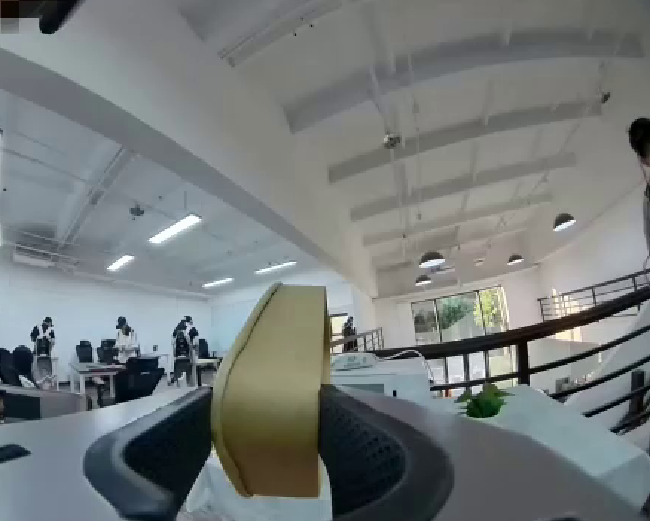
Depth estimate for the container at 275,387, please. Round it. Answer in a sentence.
The container at 275,387 is at a depth of 8 cm.

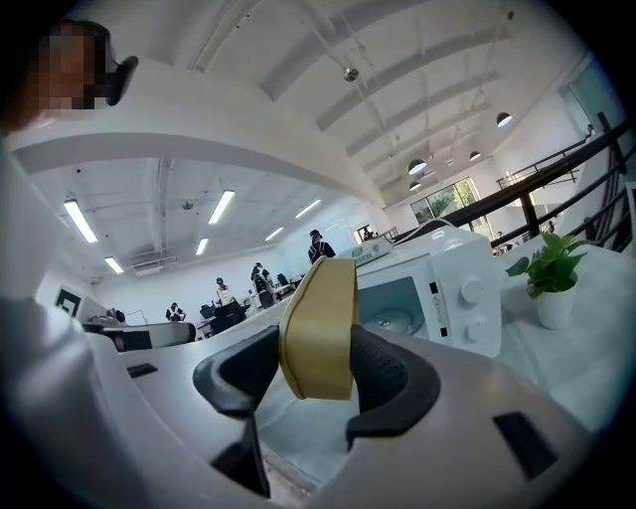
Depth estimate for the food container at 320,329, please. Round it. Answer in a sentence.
The food container at 320,329 is at a depth of 9 cm.

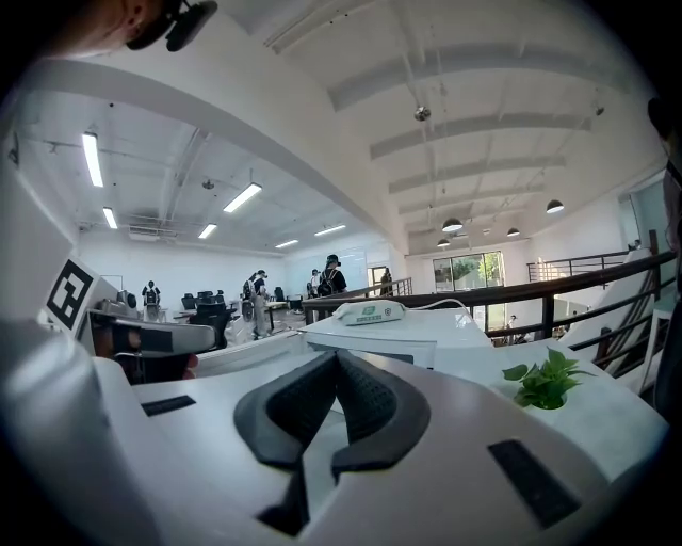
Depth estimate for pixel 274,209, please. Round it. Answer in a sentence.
Pixel 274,209 is at a depth of 460 cm.

